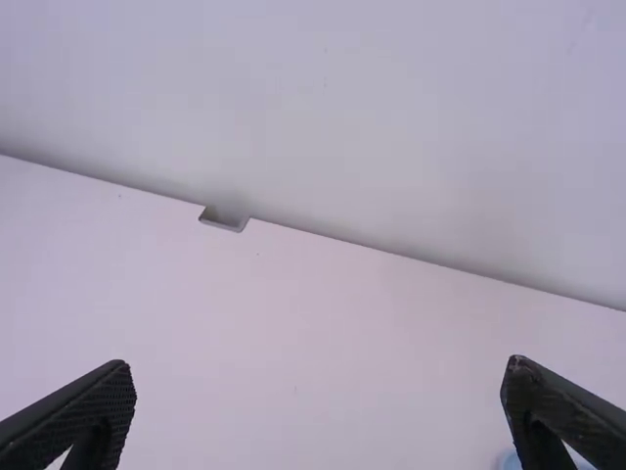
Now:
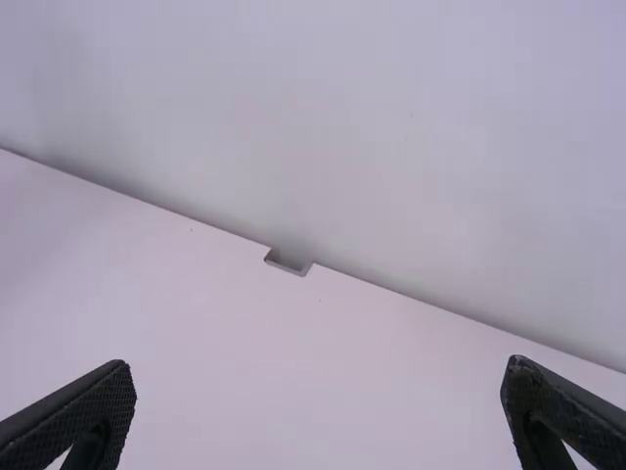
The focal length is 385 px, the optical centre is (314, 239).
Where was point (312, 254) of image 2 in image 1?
[248, 208]
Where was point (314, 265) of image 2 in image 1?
[251, 220]
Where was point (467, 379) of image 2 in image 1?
[404, 313]
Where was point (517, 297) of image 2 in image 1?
[450, 230]
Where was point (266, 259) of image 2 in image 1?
[200, 219]
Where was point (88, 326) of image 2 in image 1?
[10, 305]
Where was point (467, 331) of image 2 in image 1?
[404, 268]
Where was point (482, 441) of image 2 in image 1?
[419, 368]
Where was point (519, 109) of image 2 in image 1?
[429, 32]
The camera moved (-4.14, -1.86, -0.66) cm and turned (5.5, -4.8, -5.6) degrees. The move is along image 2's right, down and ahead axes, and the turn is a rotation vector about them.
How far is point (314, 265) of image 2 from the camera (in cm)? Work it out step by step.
In image 1: (251, 220)
Lens distortion: small
Corrected for the turn = (251, 220) rotated by (-5.5, 4.8, 5.6) degrees = (284, 253)
Parallax in x = 284 - 314 = -30 px
Pixels from centre = 284 - 314 = -30 px
Depth = (focal length * move right - pixels from centre * move ahead) / parallax = (385 * (-4.14) - (-30) * (-0.66)) / (-30) = (-1593.9 - 19.8) / (-30) = -1613.7 / (-30) = 53.8 cm
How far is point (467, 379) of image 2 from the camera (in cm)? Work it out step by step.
In image 1: (404, 313)
Lens distortion: small
Corrected for the turn = (404, 313) rotated by (-5.5, 4.8, 5.6) degrees = (432, 365)
Parallax in x = 432 - 467 = -35 px
Pixels from centre = 432 - 314 = 118 px
Depth = (focal length * move right - pixels from centre * move ahead) / parallax = (385 * (-4.14) - 118 * (-0.66)) / (-35) = (-1593.9 - (-77.88)) / (-35) = -1516.02 / (-35) = 43.3 cm
